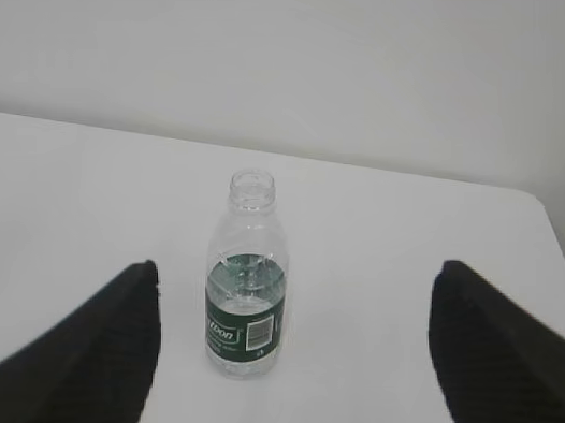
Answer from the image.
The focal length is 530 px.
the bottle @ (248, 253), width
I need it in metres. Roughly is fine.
I'd put it at 0.06 meters.
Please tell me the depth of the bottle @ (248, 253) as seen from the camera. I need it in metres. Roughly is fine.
The depth is 0.36 meters.
